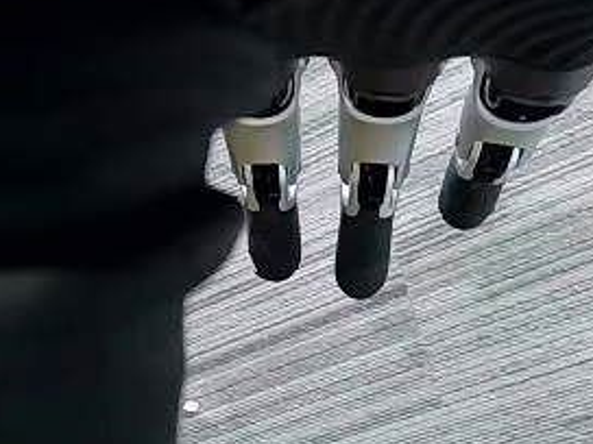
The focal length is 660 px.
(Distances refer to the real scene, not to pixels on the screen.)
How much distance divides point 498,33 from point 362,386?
21.64 inches

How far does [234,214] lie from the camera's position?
0.201 ft

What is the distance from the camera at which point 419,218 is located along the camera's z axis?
0.628 m

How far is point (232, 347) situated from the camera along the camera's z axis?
0.677 metres

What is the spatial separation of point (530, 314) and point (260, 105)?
0.540 meters

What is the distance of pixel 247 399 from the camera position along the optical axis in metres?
0.651

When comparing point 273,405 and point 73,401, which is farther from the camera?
point 273,405

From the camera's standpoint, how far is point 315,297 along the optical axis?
2.136 ft

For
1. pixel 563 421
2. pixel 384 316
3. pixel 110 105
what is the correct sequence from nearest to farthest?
pixel 110 105 → pixel 563 421 → pixel 384 316

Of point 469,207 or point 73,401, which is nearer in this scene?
point 73,401

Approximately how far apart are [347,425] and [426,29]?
560 millimetres

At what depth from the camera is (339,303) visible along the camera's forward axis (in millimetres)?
638

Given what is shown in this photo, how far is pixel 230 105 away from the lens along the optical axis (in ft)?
0.183

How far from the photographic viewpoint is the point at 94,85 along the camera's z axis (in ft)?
0.146

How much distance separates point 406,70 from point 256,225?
0.058m

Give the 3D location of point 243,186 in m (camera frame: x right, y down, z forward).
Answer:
(-0.012, -0.008, 0.146)

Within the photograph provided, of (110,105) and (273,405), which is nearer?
(110,105)

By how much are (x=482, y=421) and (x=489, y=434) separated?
0.012 m

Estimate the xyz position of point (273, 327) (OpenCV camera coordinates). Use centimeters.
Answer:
(-2.3, 10.7, 66.2)

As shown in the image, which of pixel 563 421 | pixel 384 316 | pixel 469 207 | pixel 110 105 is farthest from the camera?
pixel 384 316

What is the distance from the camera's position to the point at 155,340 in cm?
5.6

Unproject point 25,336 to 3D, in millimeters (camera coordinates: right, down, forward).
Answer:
(-20, 8, 48)

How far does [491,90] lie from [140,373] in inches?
3.66
